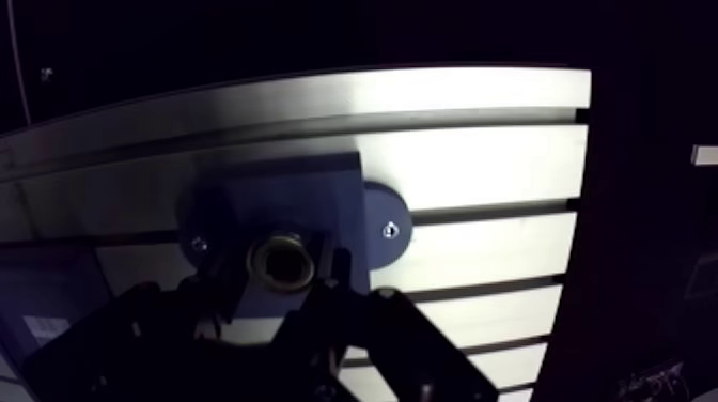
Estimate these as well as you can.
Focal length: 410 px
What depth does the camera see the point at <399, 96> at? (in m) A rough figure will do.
Looks like 0.18 m.
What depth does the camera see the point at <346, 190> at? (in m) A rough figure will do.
Looks like 0.17 m.
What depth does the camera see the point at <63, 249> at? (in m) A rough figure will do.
Looks like 0.20 m.
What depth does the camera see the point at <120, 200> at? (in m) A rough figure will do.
Looks like 0.20 m.
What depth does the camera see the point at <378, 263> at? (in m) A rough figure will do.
Looks like 0.20 m.
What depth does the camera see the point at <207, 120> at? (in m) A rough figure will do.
Looks like 0.18 m.
